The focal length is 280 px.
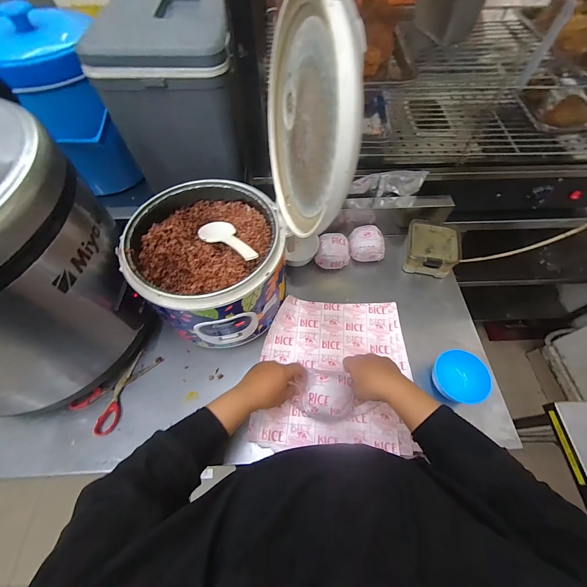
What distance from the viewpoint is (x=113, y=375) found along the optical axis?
20.46 inches

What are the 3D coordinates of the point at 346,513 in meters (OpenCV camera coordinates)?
(0.048, 0.197, 0.256)

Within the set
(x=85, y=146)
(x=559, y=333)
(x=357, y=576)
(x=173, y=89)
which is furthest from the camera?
(x=559, y=333)

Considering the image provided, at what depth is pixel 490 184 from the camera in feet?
2.331

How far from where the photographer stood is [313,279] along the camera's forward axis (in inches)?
25.87

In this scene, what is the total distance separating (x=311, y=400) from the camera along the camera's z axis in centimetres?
47.3

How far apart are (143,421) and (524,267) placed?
1.316 metres

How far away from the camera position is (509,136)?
638 mm

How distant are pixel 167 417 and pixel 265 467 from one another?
26.2 cm

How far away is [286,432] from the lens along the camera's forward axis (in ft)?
1.572

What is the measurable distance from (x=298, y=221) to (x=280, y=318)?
0.219 m

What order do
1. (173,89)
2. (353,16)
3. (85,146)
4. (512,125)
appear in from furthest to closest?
1. (512,125)
2. (85,146)
3. (173,89)
4. (353,16)

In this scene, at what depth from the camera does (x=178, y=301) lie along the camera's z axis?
1.307 ft

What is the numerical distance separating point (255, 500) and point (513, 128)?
0.870 m

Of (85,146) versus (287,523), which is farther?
(85,146)

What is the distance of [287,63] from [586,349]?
1479 mm

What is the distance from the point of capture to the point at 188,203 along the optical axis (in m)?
0.521

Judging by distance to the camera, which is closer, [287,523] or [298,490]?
[287,523]

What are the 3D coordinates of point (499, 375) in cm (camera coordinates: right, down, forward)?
(101.7, 40.7, 140.5)

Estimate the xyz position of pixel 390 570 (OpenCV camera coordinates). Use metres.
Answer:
(0.068, 0.194, 0.199)

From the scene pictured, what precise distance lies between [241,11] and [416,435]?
630 millimetres

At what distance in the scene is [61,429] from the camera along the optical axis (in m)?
0.493

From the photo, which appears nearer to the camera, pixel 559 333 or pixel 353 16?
pixel 353 16
